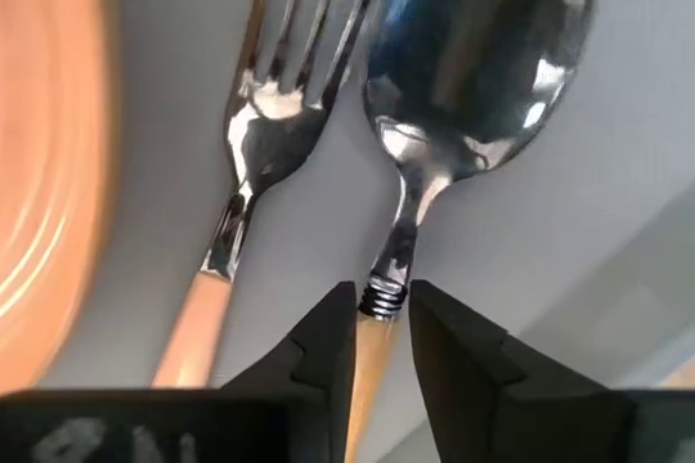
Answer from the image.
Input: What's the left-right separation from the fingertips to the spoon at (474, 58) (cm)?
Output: Right: 1.5 centimetres.
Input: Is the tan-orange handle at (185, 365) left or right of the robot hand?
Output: Left.
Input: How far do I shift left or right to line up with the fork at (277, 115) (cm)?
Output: Left: 2.7 centimetres.
